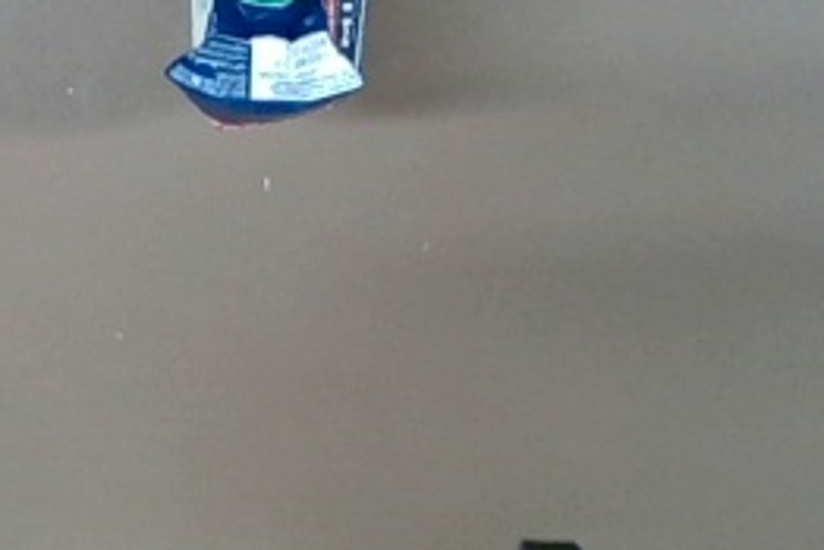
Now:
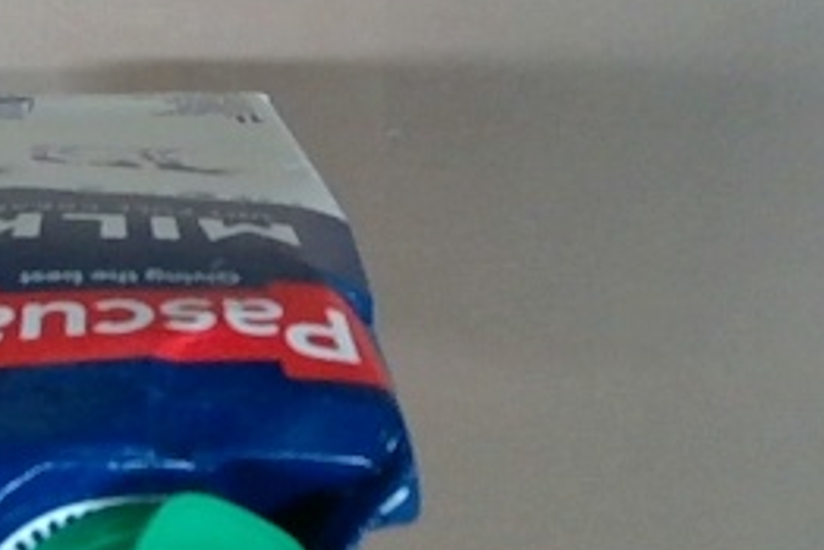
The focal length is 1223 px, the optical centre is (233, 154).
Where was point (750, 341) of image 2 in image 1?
[736, 132]
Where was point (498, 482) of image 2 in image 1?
[574, 235]
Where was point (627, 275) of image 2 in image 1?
[651, 87]
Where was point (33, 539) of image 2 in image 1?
moved
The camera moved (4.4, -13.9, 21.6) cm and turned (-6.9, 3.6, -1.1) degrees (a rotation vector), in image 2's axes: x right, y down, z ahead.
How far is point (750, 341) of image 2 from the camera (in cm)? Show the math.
Same point in image 1: (736, 132)
Lens distortion: small
Corrected for the turn = (736, 132) rotated by (6.9, -3.6, 1.1) degrees = (654, -5)
Parallax in y = -5 - 341 = -346 px
Pixels from centre = -5 - 154 = -159 px
Depth = (focal length · move down - pixels from centre · move ahead) / parallax = (1223 · (-13.9) - (-159) · 21.6) / (-346) = (-16999.7 - (-3434.4)) / (-346) = -13565.3 / (-346) = 39.2 cm
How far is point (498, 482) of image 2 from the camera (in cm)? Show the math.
Same point in image 1: (574, 235)
Lens distortion: small
Corrected for the turn = (574, 235) rotated by (6.9, -3.6, 1.1) degrees = (492, 93)
Parallax in y = 93 - 482 = -389 px
Pixels from centre = 93 - 154 = -61 px
Depth = (focal length · move down - pixels from centre · move ahead) / parallax = (1223 · (-13.9) - (-61) · 21.6) / (-389) = (-16999.7 - (-1317.6)) / (-389) = -15682.1 / (-389) = 40.3 cm
